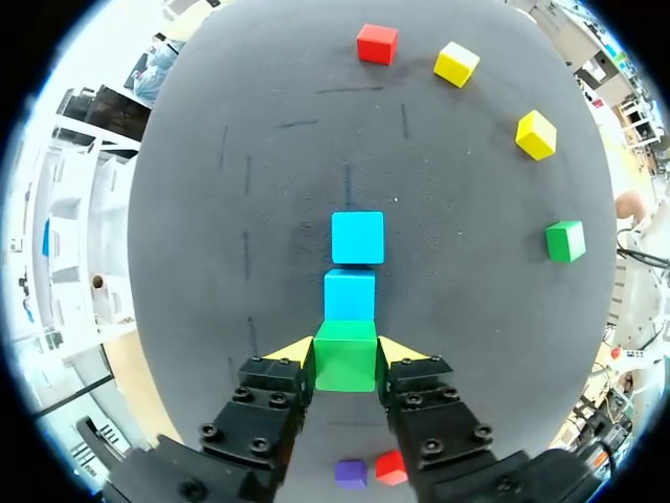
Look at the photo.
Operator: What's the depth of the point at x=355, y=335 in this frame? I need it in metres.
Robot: 0.103 metres.
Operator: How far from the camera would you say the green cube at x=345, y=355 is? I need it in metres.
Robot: 0.098 metres.
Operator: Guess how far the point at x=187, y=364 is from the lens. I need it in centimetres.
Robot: 18.4 centimetres.
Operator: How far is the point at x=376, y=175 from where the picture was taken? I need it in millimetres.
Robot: 153 millimetres.
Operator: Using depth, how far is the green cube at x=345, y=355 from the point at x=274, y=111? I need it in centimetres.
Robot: 19.7 centimetres.
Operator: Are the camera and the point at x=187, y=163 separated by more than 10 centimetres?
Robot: Yep.
